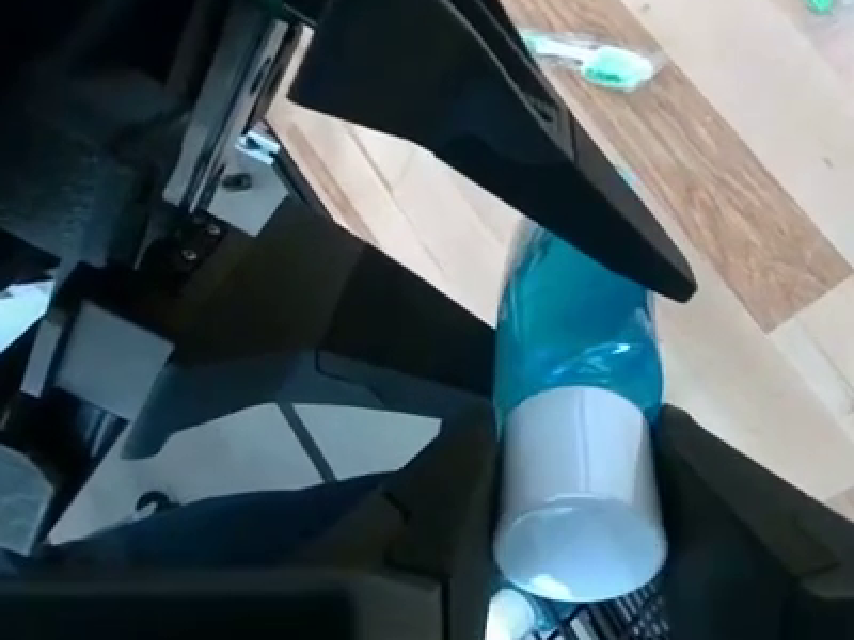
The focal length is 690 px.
[request] To push the blue bottle at pixel (577,355) out of the shot without it ever being centred, should the camera turn left or right? Answer in JSON.
[reply] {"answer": "left"}
[request] Sliding the white cap at pixel (581,534) straight sideways out of the frame, which way is the shorter trip, left or right? Answer in JSON.
[reply] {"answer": "right"}
